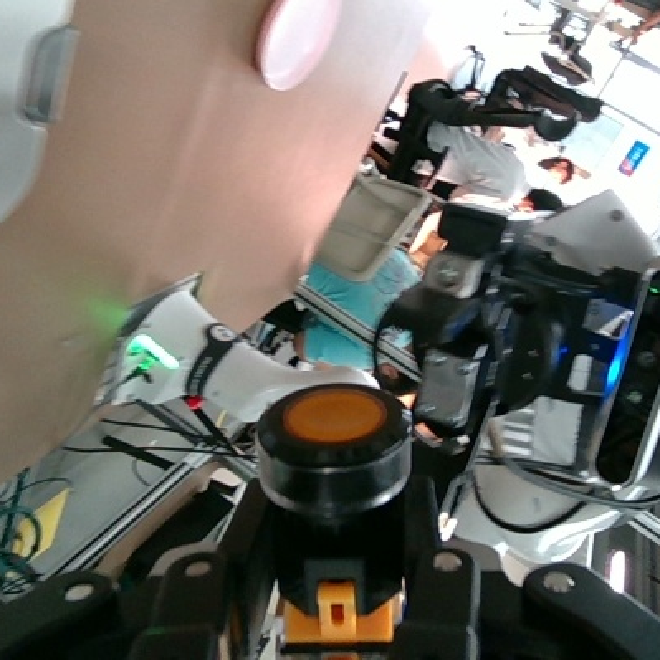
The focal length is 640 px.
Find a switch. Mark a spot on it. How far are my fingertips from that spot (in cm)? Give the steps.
Where the fingertips would meet: pixel (340, 512), depth ≈ 16.4 cm
Switch: pixel (326, 478), depth ≈ 13.4 cm
Ahead = object depth - fingertip depth = 13.4 - 16.4 = -3.0 cm
Right of the fingertips ≈ -0.1 cm
Down from the fingertips ≈ -1.9 cm
Straight-line distance = √(ahead² + right² + down²) = √((-3.0)² + (-0.1)² + (-1.9)²) = 3.6 cm
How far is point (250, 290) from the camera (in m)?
1.501
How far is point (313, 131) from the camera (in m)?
1.301
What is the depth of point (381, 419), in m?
0.147
